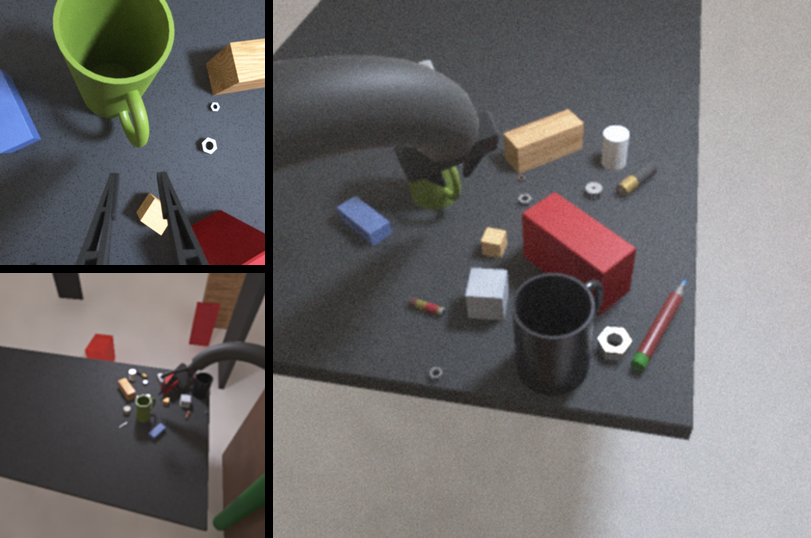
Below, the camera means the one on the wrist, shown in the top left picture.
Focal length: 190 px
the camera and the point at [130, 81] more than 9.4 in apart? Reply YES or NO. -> NO
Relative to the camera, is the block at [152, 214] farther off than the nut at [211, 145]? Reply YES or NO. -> NO
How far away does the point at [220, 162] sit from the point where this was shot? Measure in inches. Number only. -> 8.8
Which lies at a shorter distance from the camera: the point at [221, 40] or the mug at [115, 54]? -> mug at [115, 54]
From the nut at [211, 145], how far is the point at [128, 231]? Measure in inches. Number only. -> 5.3
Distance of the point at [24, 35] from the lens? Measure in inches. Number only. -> 8.1
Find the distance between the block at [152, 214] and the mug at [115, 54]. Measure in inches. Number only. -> 6.5
